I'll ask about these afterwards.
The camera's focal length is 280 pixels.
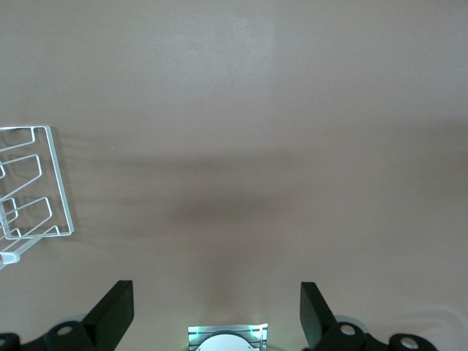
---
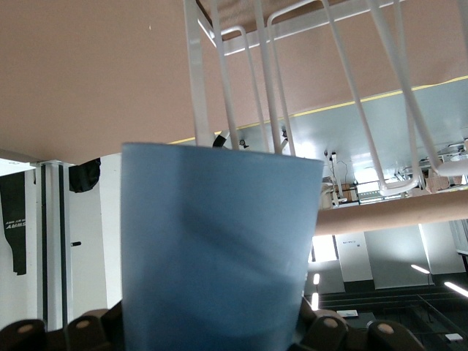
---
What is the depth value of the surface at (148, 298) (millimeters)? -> About 88 millimetres.
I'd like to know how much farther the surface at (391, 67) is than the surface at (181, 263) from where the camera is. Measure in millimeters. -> About 255 millimetres.
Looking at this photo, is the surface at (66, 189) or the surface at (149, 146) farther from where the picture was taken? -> The surface at (66, 189).
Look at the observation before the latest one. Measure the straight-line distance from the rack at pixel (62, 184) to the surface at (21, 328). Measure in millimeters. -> About 392 millimetres.
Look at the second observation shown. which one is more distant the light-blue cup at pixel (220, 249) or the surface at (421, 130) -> The surface at (421, 130).
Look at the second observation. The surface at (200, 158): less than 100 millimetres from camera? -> Yes.
